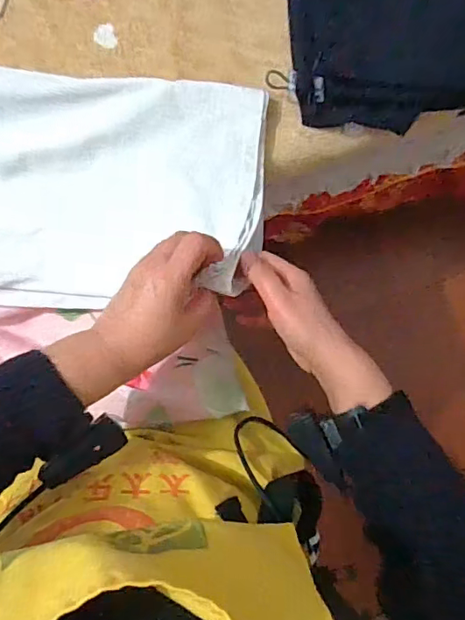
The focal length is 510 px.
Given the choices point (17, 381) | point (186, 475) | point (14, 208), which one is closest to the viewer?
point (17, 381)

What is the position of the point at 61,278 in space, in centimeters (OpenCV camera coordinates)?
(-18.0, -2.8, 54.3)

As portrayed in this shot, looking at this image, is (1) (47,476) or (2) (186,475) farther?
(2) (186,475)

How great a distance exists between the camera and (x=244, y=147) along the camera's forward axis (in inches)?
21.69

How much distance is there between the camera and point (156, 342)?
0.399 meters

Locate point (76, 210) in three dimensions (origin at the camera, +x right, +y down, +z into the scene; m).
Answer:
(-0.163, -0.099, 0.548)

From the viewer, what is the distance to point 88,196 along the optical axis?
0.548 metres

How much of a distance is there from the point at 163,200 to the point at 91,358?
22.1cm

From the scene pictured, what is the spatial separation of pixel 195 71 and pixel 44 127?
0.539 feet

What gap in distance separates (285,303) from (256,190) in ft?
0.493

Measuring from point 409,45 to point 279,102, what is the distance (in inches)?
5.78

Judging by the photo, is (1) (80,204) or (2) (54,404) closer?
(2) (54,404)

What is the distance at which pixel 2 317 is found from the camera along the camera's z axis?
0.559 m

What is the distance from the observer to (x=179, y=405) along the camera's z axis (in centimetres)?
50.7

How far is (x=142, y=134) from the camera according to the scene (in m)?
0.543

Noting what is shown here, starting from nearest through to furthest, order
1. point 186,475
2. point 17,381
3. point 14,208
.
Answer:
point 17,381 < point 186,475 < point 14,208

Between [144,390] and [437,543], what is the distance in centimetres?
30.1

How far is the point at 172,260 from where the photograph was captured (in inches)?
15.77

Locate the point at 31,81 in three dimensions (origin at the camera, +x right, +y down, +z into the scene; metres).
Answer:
(-0.198, -0.219, 0.531)

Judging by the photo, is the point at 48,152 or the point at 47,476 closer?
the point at 47,476

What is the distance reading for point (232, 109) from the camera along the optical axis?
547 millimetres

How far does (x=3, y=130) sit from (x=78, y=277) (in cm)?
15.8

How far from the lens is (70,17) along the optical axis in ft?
1.811
